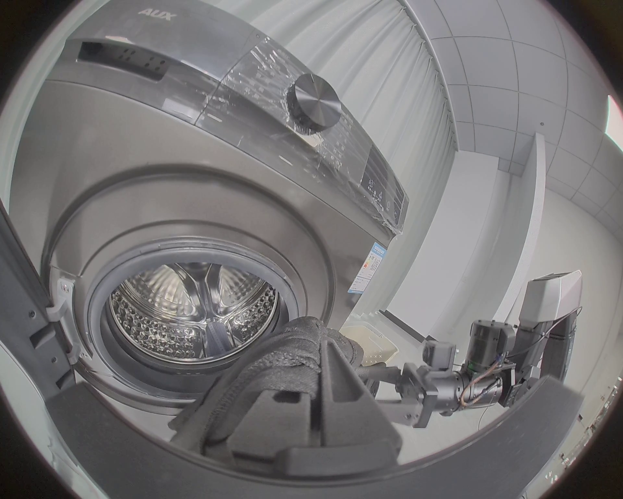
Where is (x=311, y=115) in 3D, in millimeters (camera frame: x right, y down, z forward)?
(0, -122, 130)

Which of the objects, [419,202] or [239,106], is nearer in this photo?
[239,106]

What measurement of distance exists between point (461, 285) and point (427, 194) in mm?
1324

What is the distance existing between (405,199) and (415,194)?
1.500 metres

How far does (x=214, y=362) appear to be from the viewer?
0.987ft

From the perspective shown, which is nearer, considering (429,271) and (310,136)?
(310,136)

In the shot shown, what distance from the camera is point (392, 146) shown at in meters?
1.018

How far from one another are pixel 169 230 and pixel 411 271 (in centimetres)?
259.5

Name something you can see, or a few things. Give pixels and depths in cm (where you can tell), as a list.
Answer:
- drum (194, 308): 45.2 cm
- garment (273, 366)

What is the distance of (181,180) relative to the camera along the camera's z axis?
0.118 m

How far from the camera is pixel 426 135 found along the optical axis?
1.231m

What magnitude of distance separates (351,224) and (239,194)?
16.0cm

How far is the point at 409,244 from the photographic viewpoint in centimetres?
186.3

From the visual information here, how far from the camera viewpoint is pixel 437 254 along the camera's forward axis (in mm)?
1975

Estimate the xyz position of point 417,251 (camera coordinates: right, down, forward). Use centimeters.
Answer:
(150.4, 5.3, 215.1)

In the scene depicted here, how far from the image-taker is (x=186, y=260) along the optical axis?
14.2 centimetres

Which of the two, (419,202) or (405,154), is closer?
(405,154)

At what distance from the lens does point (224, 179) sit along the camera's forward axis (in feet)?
0.448
